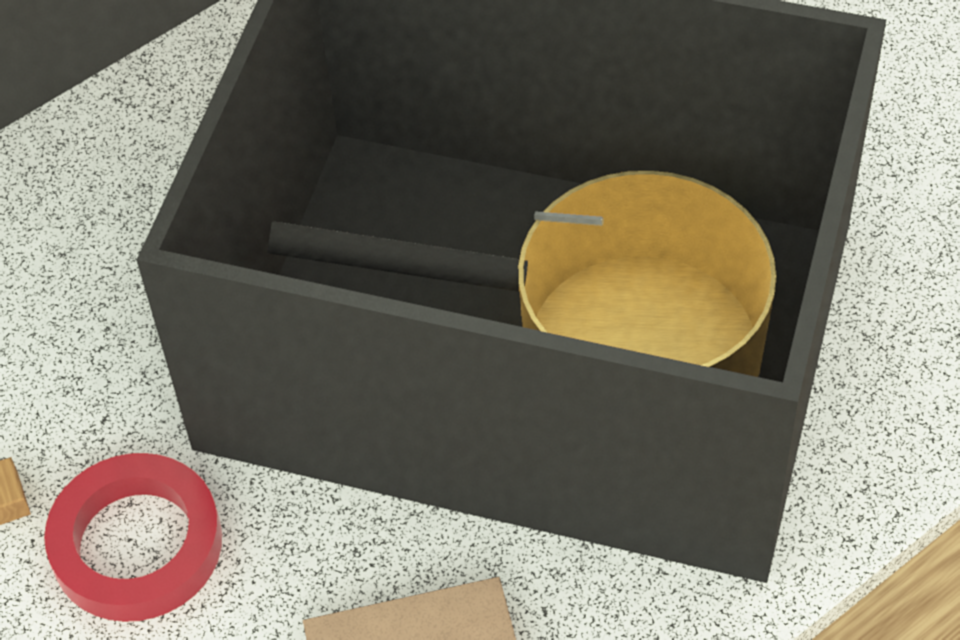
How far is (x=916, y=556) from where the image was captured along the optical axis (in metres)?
2.348

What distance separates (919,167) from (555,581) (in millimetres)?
438

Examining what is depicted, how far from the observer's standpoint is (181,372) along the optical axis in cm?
132.7

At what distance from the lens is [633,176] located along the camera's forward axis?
141.1 cm

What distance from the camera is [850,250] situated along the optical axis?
1.487 meters

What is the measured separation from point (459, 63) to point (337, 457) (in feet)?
0.981

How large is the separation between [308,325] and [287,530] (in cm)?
19.5

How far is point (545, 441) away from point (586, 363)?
10.0 centimetres

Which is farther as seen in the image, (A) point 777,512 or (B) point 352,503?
(B) point 352,503

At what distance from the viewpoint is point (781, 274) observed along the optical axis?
1.474 m

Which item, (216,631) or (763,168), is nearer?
(216,631)

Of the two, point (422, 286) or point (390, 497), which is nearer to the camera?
point (390, 497)

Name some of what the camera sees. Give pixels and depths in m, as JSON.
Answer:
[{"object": "pot", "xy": [612, 276], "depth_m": 1.473}]

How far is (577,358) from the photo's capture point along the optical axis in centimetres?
118.3

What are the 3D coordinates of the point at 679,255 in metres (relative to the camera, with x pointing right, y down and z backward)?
(0.143, -0.046, -1.472)

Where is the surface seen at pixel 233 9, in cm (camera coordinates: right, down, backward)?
(-19.7, -24.8, -164.6)

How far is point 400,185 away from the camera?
153.3 cm

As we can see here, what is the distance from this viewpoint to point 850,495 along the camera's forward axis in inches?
54.02
